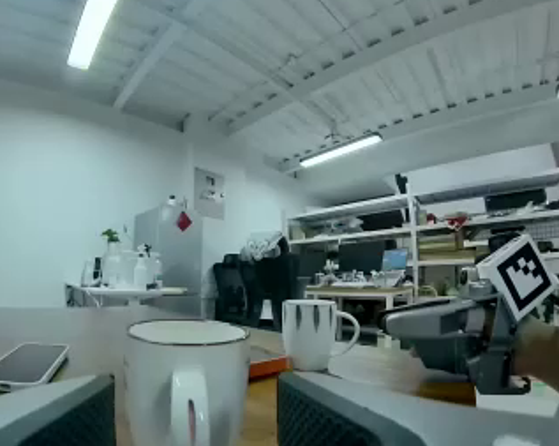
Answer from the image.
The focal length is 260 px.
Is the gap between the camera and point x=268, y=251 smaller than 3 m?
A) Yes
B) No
A) Yes
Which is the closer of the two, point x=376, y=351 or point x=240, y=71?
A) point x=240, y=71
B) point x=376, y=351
B) point x=376, y=351
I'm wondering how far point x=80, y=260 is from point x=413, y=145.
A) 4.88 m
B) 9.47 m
A) 4.88 m
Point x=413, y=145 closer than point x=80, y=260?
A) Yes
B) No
B) No
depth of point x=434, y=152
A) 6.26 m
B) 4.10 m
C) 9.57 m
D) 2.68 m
B) 4.10 m
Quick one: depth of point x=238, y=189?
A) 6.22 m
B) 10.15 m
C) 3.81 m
C) 3.81 m
